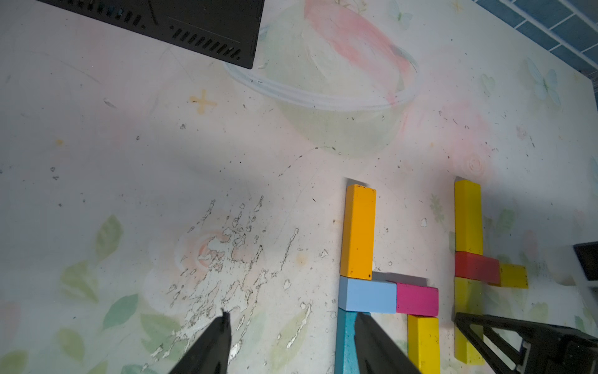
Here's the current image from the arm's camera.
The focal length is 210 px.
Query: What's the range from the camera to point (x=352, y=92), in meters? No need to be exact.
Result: roughly 0.26 m
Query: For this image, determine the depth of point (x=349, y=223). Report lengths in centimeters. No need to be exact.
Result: roughly 22 cm
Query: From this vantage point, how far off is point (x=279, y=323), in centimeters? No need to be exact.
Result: roughly 19 cm
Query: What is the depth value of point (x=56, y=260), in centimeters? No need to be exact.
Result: roughly 15 cm
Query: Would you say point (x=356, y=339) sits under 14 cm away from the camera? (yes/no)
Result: yes
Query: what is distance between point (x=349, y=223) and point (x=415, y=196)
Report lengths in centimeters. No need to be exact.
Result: roughly 11 cm
